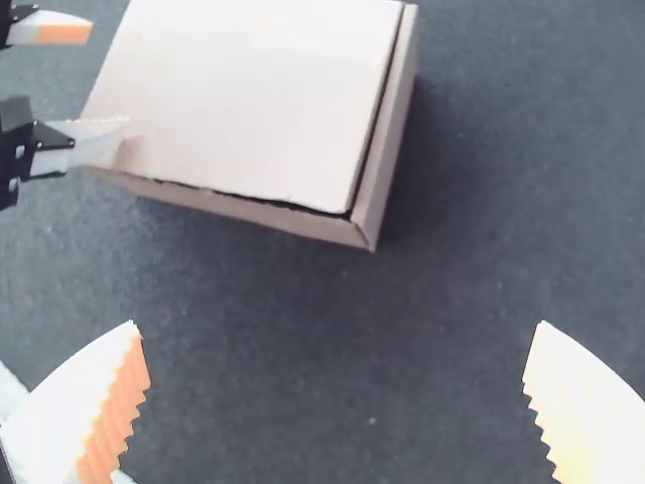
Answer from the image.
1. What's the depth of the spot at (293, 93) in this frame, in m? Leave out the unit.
0.266
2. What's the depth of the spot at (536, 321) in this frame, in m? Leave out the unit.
0.323
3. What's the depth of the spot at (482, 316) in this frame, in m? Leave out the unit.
0.328
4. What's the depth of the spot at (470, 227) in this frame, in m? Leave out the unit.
0.336
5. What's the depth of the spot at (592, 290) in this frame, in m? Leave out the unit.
0.320
